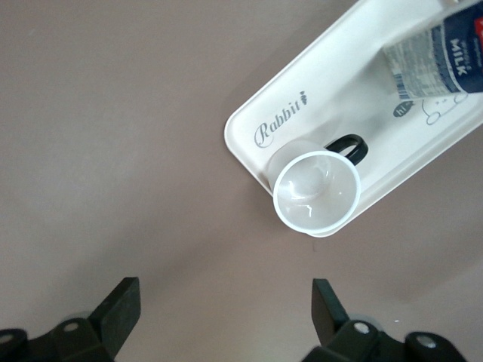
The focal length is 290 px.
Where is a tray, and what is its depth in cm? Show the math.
Pixel: (334, 92)
Opposite edges: (312, 43), (411, 175)
Span in pixels = √((411 − 312)² + (175 − 43)²) = 165 px
True span ≈ 22.2 cm
Distance = focal length × true span / span in pixels = 290 × 22.2 / 165 = 39.0 cm
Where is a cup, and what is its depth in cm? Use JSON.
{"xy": [314, 181], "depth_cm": 40.2}
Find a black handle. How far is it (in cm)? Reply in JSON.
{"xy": [346, 141], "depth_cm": 35.5}
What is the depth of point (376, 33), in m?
0.344
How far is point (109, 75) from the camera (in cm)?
35.1
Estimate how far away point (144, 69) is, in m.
0.350
